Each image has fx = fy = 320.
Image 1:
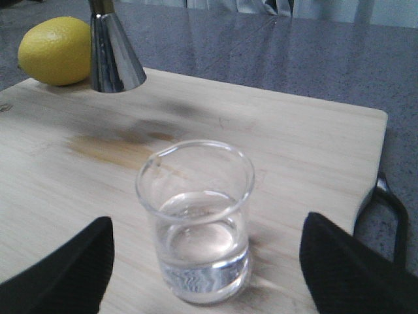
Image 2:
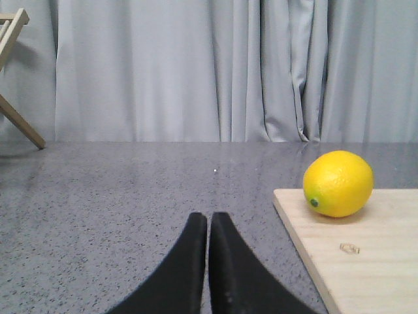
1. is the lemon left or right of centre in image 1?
left
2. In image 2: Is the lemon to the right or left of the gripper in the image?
right
